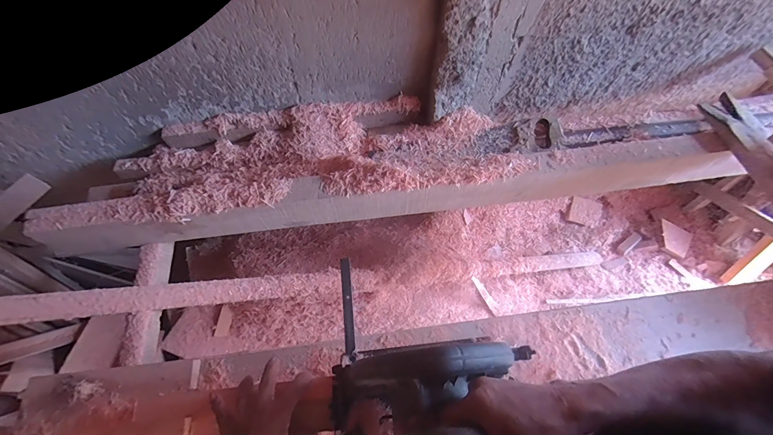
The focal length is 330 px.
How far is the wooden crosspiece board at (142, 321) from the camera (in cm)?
76.8
